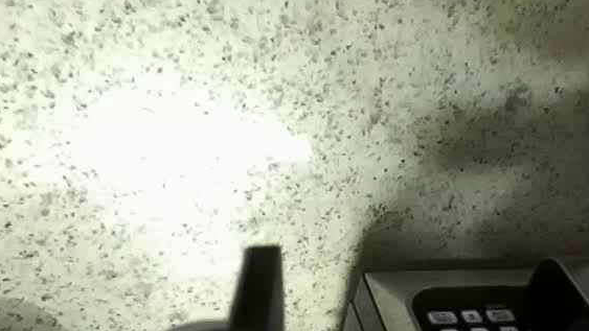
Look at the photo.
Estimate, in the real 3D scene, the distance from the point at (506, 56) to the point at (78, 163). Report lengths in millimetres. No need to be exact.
247 mm.

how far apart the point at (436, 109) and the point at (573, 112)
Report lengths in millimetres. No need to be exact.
92 mm.

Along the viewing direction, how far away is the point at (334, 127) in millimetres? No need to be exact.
442 mm.

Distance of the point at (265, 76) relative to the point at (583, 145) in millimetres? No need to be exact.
213 mm.

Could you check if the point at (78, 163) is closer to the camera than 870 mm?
Yes.

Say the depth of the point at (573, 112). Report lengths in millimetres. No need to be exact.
468 mm.

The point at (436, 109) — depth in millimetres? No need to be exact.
448 mm.

